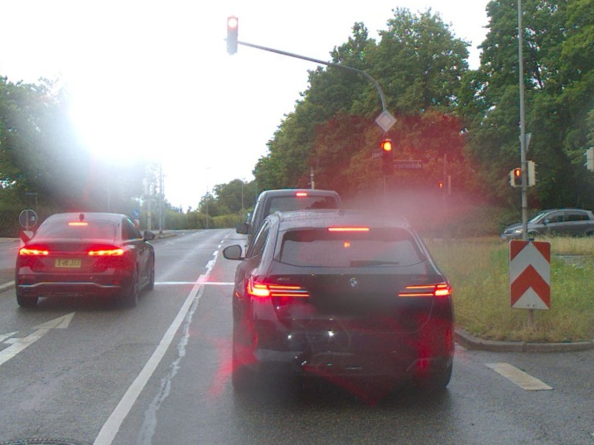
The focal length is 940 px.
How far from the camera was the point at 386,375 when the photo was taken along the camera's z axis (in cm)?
726

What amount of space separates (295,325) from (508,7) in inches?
1997

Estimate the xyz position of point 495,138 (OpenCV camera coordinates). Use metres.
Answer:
(11.15, -4.46, 52.94)

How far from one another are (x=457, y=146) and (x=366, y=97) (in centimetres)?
738

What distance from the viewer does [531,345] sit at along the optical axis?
727cm

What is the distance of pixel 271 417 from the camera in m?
7.22

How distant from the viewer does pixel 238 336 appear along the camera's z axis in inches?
287

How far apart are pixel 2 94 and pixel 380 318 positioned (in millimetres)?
72477

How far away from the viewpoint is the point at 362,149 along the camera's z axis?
65250mm

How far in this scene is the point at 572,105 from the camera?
156ft

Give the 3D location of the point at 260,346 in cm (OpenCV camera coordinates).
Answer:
(-29, 92, 736)

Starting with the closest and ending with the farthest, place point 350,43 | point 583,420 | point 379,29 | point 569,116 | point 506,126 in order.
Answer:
point 583,420 → point 506,126 → point 569,116 → point 379,29 → point 350,43

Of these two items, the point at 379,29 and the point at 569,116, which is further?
the point at 379,29

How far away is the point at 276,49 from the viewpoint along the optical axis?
74.8 ft

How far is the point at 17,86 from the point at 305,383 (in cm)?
7177

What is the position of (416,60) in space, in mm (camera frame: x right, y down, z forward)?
(8577, -11106, 67705)

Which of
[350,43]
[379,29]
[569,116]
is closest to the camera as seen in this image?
[569,116]

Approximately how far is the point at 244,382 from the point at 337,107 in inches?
2472

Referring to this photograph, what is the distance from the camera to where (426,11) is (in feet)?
214

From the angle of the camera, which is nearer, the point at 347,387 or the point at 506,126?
the point at 347,387

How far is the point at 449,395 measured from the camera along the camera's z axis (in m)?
7.35

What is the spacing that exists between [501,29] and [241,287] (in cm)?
4886

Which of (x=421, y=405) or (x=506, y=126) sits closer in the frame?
(x=421, y=405)
